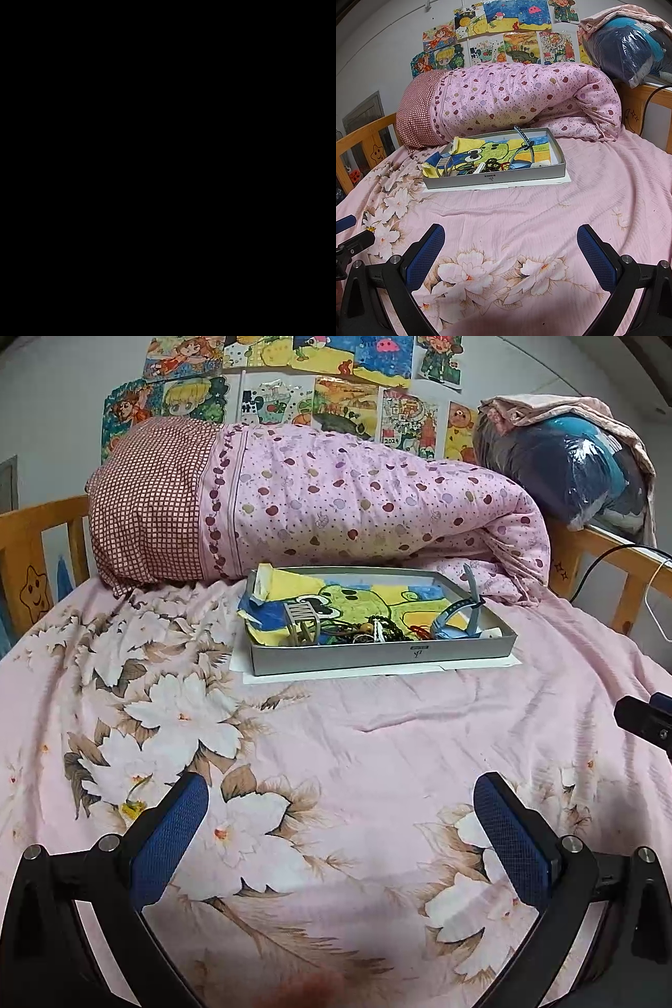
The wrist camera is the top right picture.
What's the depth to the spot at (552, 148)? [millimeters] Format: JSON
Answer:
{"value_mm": 447}
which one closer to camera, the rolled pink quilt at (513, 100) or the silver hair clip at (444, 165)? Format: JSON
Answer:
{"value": "silver hair clip"}
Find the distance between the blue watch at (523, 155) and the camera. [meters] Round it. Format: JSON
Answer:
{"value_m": 0.44}
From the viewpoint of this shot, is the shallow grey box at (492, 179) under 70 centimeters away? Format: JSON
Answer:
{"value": true}
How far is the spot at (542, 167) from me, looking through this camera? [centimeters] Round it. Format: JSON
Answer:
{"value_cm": 32}
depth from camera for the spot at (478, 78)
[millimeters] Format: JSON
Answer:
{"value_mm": 542}
